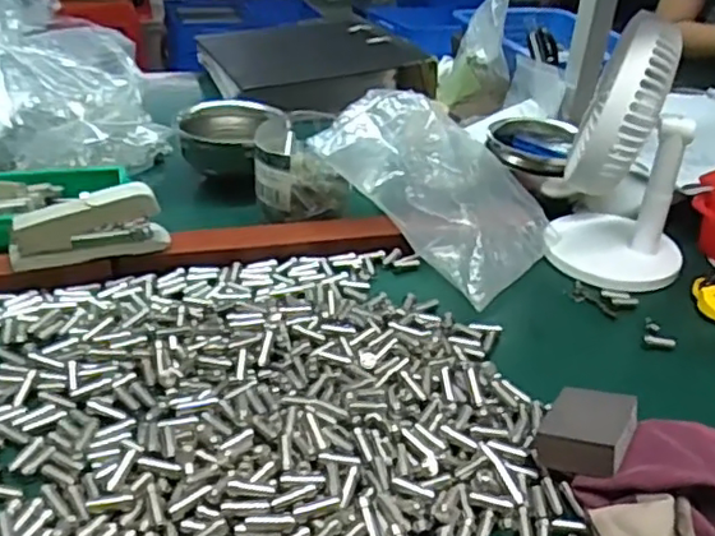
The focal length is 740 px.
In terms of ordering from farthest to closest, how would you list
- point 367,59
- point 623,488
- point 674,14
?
1. point 674,14
2. point 367,59
3. point 623,488

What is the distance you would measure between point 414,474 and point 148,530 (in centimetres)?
15.6

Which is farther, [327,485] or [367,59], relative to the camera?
[367,59]

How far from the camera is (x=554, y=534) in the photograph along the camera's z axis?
1.410 ft

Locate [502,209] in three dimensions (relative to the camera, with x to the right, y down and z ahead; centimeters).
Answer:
(13.9, -5.6, 70.0)

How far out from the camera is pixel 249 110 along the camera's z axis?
82.5cm

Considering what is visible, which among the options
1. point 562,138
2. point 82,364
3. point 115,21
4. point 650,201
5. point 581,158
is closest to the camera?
point 82,364

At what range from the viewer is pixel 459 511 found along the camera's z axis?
0.437 m

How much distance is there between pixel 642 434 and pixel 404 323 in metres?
0.200

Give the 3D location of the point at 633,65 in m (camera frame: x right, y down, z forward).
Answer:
(0.219, -0.161, 0.573)

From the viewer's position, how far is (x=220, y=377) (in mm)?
523

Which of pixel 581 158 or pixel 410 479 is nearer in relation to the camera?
pixel 410 479

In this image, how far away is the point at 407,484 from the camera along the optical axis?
0.446 meters

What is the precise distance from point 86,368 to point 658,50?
1.637 ft

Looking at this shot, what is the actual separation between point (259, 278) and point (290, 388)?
14.7cm

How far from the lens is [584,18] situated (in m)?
0.803

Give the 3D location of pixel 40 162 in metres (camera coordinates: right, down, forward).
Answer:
(-0.331, -0.110, 0.792)

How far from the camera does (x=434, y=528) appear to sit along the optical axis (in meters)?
0.426

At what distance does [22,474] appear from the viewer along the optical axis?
453 millimetres

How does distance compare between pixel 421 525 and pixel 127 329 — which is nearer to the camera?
pixel 421 525

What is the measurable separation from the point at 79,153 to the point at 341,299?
366mm

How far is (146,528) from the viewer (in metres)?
0.420

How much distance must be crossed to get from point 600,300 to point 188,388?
1.187 ft
